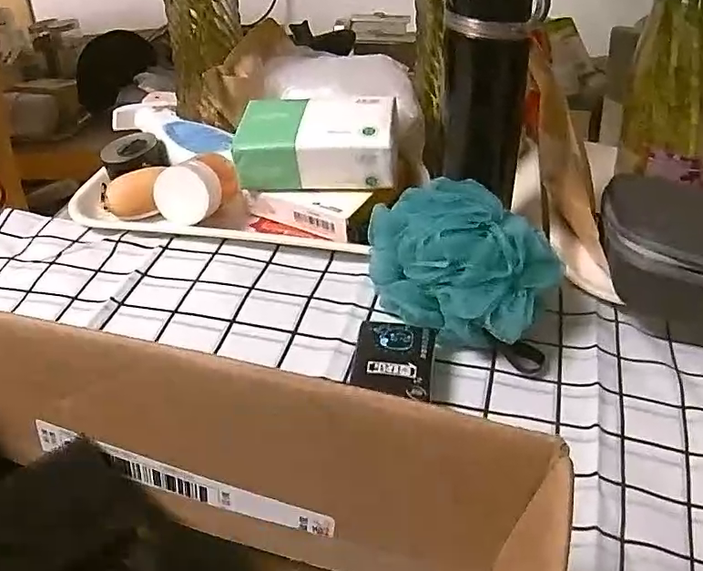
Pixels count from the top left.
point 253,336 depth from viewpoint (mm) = 478
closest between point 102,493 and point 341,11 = point 102,493
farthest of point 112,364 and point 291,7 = point 291,7
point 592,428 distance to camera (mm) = 407
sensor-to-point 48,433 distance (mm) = 251
